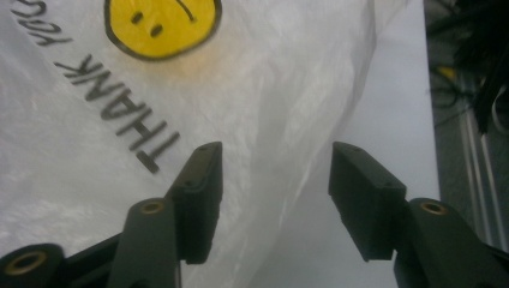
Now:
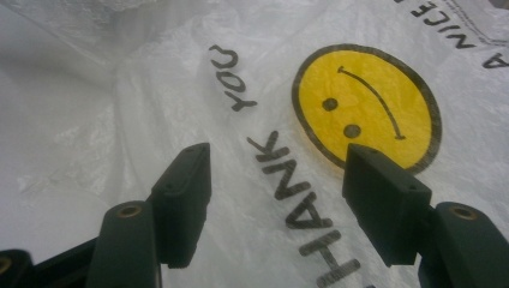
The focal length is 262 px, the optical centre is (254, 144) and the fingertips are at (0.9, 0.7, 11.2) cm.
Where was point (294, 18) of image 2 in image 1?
out of view
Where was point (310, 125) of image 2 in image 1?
[121, 40]
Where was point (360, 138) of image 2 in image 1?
[163, 34]
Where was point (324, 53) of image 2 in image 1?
out of view
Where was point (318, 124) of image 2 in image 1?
[128, 36]
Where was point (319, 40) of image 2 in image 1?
out of view
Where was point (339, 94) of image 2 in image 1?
[142, 5]
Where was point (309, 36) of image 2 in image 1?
out of view
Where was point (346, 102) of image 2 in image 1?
[148, 10]
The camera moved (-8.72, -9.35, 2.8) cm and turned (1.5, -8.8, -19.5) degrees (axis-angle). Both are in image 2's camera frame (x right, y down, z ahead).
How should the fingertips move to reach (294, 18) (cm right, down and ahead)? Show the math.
Match in image 1: out of view, so can't triangulate
Depth: about 26.6 cm
Right of the camera = (x - centre x) * depth / focal length = (294 - 254) * 26.6 / 262 = 4.1 cm
Down from the camera = (y - centre y) * depth / focal length = (18 - 144) * 26.6 / 262 = -12.8 cm
Offset = (right, down, depth) - fingertips = (4.1, -12.8, 26.6) - (0.9, 0.7, 11.2) = (3.2, -13.5, 15.4) cm
Would closing now pinch that exact spot? no
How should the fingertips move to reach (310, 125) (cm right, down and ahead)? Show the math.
Match in image 1: (121, 40)
Lens distortion: small
Corrected for the turn = (121, 40) rotated by (-1.5, 8.8, 19.5) degrees = (206, 23)
Shift in x = 206 - 310 = -104 px
Pixels from centre = 206 - 254 = -48 px
Depth = (focal length * move right - pixels from centre * move ahead) / shift = (262 * (-8.72) - (-48) * 2.8) / (-104) = (-2284.64 - (-134.4)) / (-104) = -2150.24 / (-104) = 20.7 cm
Right of the camera = (x - centre x) * depth / focal length = (310 - 254) * 20.7 / 262 = 4.4 cm
Down from the camera = (y - centre y) * depth / focal length = (125 - 144) * 20.7 / 262 = -1.5 cm
Offset = (right, down, depth) - fingertips = (4.4, -1.5, 20.7) - (0.9, 0.7, 11.2) = (3.5, -2.2, 9.5) cm
Would closing now pinch that exact spot? no
